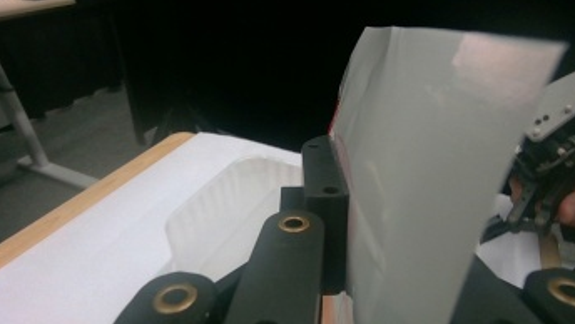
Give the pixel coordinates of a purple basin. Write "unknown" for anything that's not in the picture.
unknown
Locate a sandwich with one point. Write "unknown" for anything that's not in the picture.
unknown
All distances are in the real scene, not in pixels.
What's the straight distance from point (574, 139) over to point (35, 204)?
1768 mm
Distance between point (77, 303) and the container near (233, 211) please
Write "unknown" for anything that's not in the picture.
166 mm
